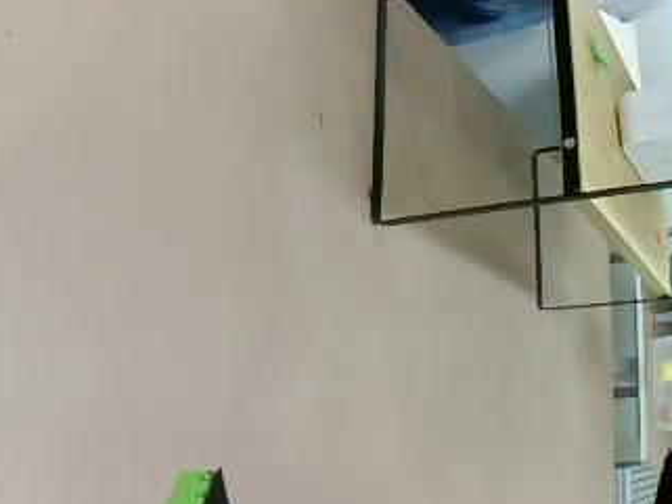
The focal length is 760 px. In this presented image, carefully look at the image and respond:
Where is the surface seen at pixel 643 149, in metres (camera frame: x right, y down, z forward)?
(0.262, -0.090, 0.610)

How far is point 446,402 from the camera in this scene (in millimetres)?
641

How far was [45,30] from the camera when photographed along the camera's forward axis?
0.326 m

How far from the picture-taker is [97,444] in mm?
329

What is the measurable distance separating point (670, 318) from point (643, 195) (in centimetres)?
170.7

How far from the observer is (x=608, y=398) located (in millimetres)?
1167

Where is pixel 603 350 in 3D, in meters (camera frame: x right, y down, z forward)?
(0.429, 0.157, 1.160)

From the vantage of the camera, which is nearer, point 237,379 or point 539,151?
point 237,379

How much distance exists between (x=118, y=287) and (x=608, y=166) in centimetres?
37.7

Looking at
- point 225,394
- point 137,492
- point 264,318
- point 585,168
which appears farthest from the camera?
point 585,168

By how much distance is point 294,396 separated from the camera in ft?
1.515

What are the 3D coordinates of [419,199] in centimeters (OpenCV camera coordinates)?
(7.1, -4.5, 64.1)

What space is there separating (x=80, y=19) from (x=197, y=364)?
186mm

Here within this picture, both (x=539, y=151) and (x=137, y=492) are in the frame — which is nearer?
(x=137, y=492)

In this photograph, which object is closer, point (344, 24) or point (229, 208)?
point (229, 208)

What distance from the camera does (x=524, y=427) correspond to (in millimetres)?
804

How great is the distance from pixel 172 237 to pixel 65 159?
0.248 feet

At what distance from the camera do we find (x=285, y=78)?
0.489 metres

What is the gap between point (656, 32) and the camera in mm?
2438

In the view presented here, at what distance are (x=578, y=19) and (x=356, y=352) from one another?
0.301 meters

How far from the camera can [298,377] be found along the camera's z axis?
0.467 metres

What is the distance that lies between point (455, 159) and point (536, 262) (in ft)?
0.812

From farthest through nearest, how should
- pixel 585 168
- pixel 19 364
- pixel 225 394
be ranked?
1. pixel 585 168
2. pixel 225 394
3. pixel 19 364
